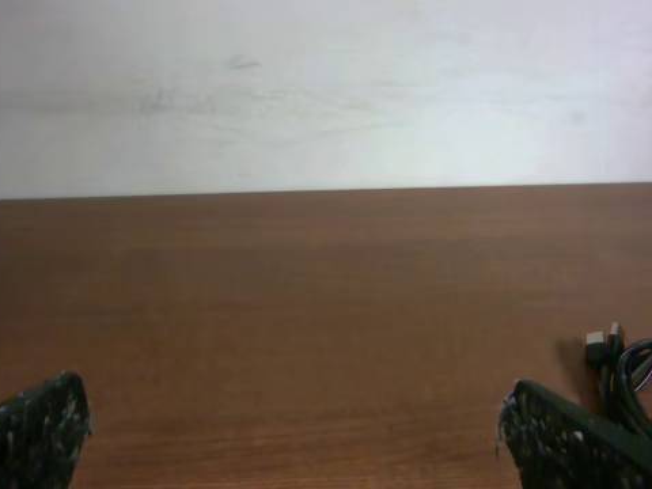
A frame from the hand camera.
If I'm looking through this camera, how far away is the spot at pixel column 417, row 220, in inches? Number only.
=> 21.9
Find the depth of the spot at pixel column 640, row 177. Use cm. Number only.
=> 67.0
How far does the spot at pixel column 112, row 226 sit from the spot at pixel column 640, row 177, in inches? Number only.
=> 29.5
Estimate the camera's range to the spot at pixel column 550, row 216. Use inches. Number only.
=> 22.4
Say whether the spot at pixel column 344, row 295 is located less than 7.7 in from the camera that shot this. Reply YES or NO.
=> NO.
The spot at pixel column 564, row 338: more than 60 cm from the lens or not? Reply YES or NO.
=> NO.
